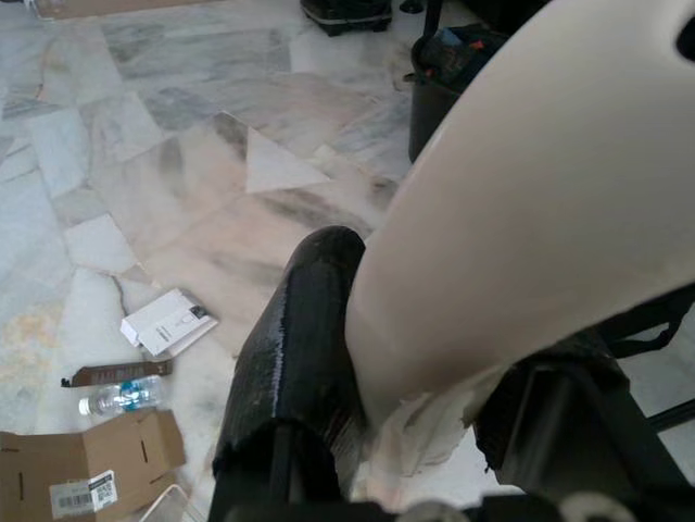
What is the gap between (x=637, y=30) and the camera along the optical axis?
54mm

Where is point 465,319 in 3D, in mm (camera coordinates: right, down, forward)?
(20, 11, 77)

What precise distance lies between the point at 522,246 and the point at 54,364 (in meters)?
0.967

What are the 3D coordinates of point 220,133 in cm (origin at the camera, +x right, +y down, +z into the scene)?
(-35.2, -33.2, 120.9)

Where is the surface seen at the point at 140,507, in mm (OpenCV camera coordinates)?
(-323, 395, 677)

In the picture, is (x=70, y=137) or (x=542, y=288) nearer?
(x=542, y=288)

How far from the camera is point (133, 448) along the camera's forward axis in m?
0.720

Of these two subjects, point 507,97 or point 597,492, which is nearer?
point 507,97

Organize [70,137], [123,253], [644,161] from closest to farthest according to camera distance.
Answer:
[644,161] → [123,253] → [70,137]

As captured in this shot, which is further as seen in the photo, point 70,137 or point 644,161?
point 70,137

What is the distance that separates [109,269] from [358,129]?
2.397 ft

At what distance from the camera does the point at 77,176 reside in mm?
1095

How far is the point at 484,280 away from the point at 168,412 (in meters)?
0.817

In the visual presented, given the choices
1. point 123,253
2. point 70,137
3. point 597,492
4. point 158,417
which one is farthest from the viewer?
point 70,137

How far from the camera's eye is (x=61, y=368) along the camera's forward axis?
81.0 centimetres

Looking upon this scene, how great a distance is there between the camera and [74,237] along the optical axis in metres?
0.984

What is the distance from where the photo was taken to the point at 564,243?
6.2 centimetres

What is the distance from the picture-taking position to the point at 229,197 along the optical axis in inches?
42.13

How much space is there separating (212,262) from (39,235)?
407 millimetres

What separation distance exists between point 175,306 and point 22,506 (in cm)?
37.3

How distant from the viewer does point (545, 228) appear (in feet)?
0.205

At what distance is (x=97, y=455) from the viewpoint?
713 millimetres

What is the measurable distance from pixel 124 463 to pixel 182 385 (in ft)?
0.490
